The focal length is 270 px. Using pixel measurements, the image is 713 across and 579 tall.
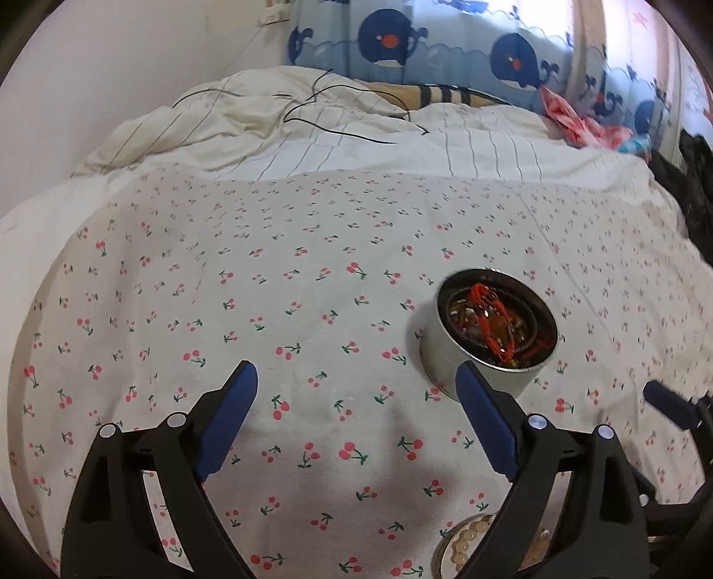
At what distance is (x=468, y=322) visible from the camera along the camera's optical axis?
0.180 m

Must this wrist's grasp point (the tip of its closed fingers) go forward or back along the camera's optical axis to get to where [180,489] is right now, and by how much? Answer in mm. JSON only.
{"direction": "back", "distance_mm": 89}

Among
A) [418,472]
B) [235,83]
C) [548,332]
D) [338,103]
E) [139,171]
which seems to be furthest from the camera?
[338,103]

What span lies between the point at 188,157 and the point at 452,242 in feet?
1.717

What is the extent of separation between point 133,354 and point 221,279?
0.393ft

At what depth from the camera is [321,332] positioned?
20.8 cm

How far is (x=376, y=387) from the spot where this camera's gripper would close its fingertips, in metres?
0.057

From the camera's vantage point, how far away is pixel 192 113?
43.0 cm

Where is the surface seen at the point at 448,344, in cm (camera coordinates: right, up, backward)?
(5.7, -3.3, -15.9)

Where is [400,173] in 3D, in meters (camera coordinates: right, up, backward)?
(0.078, 0.198, -0.431)

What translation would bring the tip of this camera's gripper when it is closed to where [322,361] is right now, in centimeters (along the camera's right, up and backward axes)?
(-2.2, -1.6, -6.0)

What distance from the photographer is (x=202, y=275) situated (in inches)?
9.67

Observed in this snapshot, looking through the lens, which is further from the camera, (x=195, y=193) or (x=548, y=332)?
(x=195, y=193)

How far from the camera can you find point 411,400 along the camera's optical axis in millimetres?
170

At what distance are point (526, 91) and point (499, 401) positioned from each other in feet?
3.765

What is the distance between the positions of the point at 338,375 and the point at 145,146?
56.9 centimetres

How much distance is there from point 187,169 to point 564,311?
0.591 meters

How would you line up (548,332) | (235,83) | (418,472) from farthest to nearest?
(235,83) > (548,332) > (418,472)

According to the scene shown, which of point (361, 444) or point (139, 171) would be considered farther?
point (139, 171)

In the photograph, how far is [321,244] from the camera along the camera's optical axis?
0.274 m

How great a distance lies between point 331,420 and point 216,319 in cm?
12.8

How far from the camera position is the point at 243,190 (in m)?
0.412

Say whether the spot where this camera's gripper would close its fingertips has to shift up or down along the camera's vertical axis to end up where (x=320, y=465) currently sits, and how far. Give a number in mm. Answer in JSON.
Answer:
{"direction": "down", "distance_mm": 70}

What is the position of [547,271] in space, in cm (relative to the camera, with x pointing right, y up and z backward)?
(21.7, 2.1, -25.3)

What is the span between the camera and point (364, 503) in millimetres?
123

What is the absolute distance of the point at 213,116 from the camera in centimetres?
47.9
